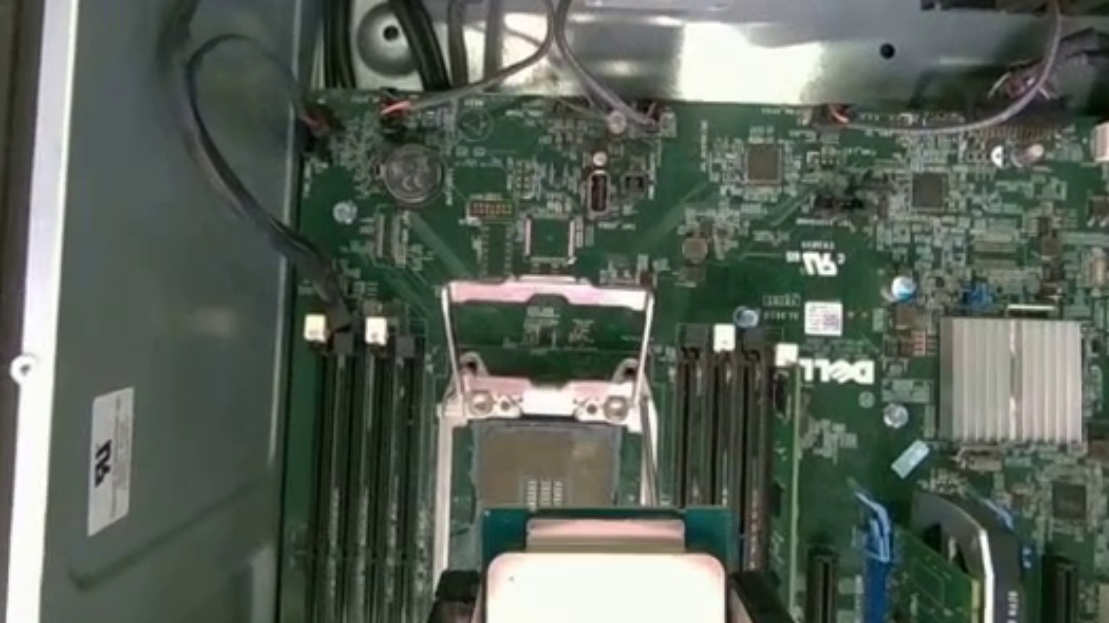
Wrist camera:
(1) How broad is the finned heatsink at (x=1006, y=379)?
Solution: 2 inches
